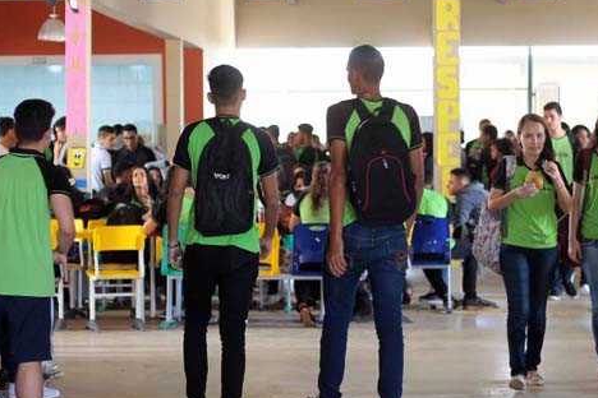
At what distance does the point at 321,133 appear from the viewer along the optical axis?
23.9 m

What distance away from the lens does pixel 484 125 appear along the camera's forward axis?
1483cm

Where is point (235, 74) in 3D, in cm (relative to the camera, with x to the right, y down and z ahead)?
(-28, -55, 583)

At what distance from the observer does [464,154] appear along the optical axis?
14594mm

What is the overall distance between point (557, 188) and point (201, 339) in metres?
2.14

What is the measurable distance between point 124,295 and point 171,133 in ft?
29.4

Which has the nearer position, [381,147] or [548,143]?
[381,147]

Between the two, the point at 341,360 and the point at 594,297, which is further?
the point at 594,297

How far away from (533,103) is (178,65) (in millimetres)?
7750

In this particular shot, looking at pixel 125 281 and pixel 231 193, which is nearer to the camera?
pixel 231 193

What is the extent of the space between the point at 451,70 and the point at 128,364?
6389 mm

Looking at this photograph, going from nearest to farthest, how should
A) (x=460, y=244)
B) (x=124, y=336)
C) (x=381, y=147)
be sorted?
(x=381, y=147), (x=124, y=336), (x=460, y=244)

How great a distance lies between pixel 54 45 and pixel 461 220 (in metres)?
9.24

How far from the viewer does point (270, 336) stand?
370 inches

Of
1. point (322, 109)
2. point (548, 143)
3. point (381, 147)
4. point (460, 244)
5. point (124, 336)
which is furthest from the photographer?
point (322, 109)

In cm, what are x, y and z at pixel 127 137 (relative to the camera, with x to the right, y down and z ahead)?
(-186, -67, 1422)

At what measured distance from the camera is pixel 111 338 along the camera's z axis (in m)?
9.35

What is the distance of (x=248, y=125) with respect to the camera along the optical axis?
19.1ft

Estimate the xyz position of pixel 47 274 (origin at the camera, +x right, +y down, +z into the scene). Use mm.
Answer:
(-1029, 312, 5396)

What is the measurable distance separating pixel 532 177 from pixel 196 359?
210 centimetres

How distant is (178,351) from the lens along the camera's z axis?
8.64m

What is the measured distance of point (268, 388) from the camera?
23.3 ft

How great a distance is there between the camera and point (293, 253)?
10032mm
